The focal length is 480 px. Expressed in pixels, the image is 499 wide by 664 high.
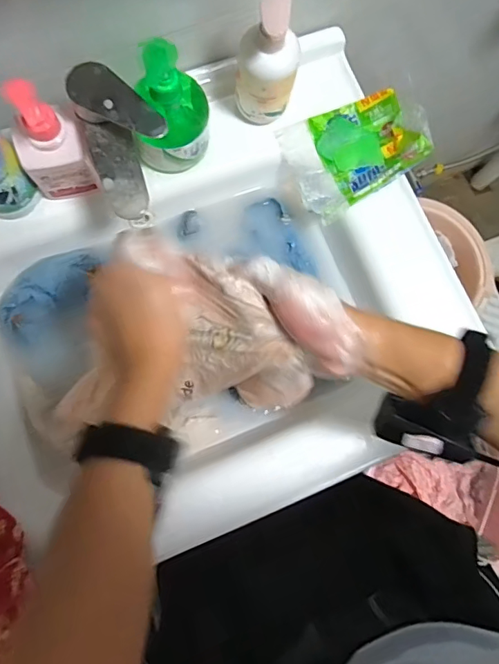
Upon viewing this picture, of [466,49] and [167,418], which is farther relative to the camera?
[466,49]

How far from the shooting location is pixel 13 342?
0.538 meters

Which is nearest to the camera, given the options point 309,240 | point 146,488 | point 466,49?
point 146,488

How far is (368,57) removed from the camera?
3.761 feet

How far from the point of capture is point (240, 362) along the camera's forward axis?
1.242 ft

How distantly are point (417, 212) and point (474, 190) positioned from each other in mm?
1075

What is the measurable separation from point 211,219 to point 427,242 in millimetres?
253

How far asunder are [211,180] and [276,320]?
0.998 feet

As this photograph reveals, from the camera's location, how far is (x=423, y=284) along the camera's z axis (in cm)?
53.6

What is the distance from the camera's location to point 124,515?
0.299 m

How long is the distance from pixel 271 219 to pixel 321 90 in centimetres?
17.3

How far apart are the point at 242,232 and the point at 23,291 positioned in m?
0.265

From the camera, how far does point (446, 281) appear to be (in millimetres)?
530

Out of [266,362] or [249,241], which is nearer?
[266,362]

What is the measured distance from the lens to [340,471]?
49.5cm

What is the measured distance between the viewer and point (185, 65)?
52.0 centimetres

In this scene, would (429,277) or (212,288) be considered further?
(429,277)

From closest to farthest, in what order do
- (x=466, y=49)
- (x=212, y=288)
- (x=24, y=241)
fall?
(x=212, y=288) → (x=24, y=241) → (x=466, y=49)

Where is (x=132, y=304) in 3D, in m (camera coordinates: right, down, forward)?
(-0.086, -0.022, 0.351)

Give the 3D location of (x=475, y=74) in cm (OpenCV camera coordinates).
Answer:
(50.1, -57.6, 101.6)

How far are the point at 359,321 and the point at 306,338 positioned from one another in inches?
1.45

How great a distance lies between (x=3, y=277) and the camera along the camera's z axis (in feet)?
1.712

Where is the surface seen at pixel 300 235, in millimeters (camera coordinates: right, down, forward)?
(63, -122, 579)
